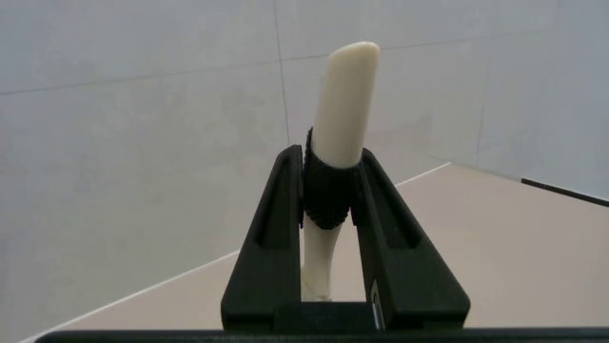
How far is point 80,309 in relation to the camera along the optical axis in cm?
48.1

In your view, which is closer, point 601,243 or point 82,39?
point 82,39

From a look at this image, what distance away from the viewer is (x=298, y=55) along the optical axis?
0.521 metres

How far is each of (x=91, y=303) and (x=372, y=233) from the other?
1.868 ft

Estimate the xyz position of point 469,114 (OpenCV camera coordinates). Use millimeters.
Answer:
(453, -163, 843)

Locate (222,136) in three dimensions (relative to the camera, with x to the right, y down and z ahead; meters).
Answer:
(-0.131, -0.061, 0.499)

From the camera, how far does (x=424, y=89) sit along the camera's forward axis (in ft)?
2.335

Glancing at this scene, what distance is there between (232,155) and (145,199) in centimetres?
14.9

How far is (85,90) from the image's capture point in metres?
0.382

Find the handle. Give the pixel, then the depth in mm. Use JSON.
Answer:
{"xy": [343, 105], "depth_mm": 85}

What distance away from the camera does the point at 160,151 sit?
45.7 centimetres

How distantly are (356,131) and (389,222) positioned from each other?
27mm

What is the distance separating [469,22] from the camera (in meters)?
0.714

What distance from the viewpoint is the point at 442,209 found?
0.653m

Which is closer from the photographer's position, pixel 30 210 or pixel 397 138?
pixel 30 210

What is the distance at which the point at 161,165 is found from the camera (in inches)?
18.24

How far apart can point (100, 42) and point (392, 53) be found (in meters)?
0.504
